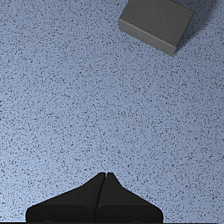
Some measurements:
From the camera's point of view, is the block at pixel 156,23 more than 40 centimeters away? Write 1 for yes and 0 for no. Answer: 0
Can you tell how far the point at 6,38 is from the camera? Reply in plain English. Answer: The point at 6,38 has a depth from the camera of 38.1 centimeters.
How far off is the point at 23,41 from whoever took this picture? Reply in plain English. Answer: The depth of the point at 23,41 is 37.9 centimeters.
